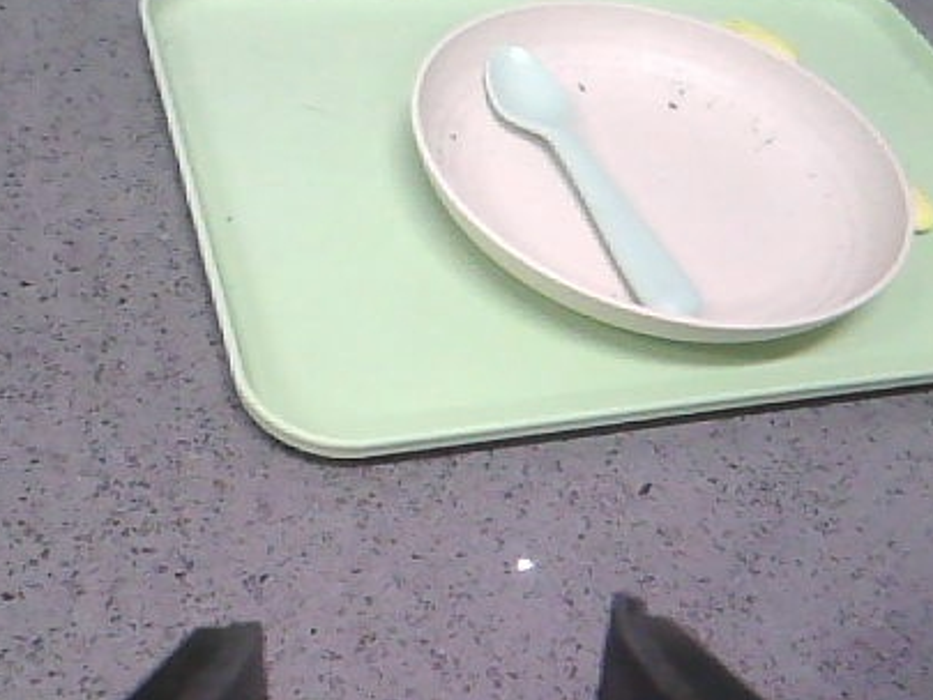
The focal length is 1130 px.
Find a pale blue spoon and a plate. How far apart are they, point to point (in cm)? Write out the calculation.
Pale blue spoon: at (526, 90), depth ≈ 46.8 cm
Plate: at (761, 176), depth ≈ 47.5 cm
Difference in the image plane ≈ 10.5 cm
Depth difference = 47.5 - 46.8 = 0.7 cm
Distance = √(difference in the image plane² + depth difference²) = √(10.5² + 0.7²) = 10.5 cm
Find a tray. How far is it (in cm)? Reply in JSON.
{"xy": [376, 332], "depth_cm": 38.6}
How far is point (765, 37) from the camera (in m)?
0.55
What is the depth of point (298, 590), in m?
0.32
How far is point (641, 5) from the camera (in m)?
0.55
